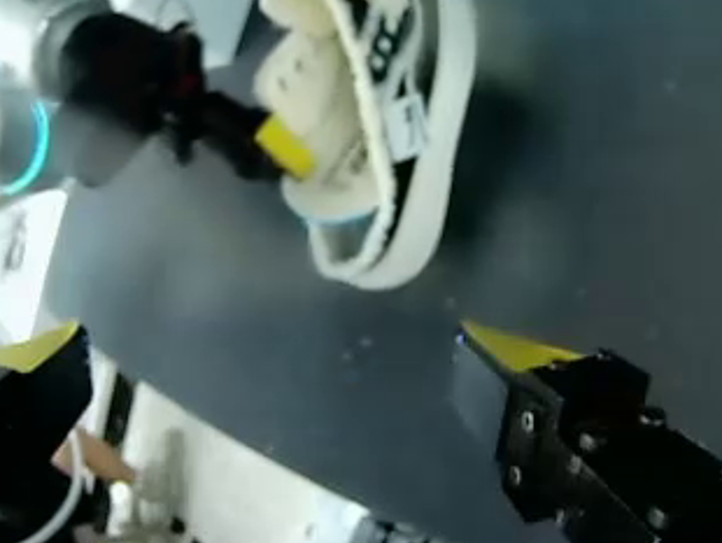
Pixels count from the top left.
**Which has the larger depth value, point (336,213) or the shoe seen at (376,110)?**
Point (336,213)

